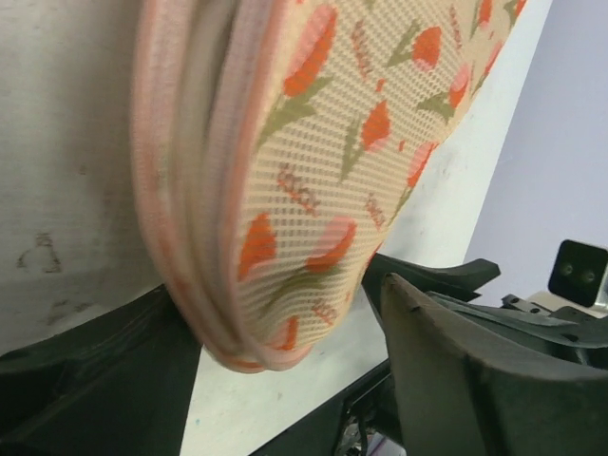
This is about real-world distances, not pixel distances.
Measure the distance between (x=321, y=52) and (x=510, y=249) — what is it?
644 mm

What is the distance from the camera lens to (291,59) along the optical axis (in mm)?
107

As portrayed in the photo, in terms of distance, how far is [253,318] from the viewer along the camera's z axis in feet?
0.414

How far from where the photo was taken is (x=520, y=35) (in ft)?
1.636

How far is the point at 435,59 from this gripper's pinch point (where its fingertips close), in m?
0.115

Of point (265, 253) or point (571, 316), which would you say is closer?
point (265, 253)

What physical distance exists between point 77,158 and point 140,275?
0.049 metres

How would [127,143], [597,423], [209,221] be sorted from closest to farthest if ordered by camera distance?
[597,423], [209,221], [127,143]

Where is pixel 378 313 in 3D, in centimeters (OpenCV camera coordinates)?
(5.1, 5.9, 28.3)

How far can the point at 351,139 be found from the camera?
148 millimetres

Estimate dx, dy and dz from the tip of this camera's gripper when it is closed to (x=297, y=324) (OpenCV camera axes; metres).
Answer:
(0.002, 0.017, 0.004)

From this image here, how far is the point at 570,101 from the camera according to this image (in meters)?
0.615

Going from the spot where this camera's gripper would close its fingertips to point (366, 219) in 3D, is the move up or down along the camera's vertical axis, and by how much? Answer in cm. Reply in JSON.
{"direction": "up", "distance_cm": 2.2}

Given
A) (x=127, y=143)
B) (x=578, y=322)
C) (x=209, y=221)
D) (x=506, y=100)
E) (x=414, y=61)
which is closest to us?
(x=209, y=221)

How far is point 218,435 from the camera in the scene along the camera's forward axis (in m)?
0.228

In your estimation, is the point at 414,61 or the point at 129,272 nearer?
the point at 129,272

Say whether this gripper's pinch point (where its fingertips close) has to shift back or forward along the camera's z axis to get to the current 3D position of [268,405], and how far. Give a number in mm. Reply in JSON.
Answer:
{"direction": "forward", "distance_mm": 116}

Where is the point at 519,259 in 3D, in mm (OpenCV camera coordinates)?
(347, 51, 657)

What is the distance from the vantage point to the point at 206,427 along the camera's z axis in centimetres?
21.6

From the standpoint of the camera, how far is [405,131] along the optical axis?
7.21 inches

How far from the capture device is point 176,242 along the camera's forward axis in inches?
4.14

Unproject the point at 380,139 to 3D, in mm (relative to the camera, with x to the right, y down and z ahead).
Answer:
(31, -36, 167)

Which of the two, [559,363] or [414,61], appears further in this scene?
[414,61]

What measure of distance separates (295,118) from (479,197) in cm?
54.0

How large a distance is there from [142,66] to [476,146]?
18.52 inches

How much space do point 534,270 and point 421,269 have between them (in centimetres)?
45.0

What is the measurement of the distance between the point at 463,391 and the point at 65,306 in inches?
4.73
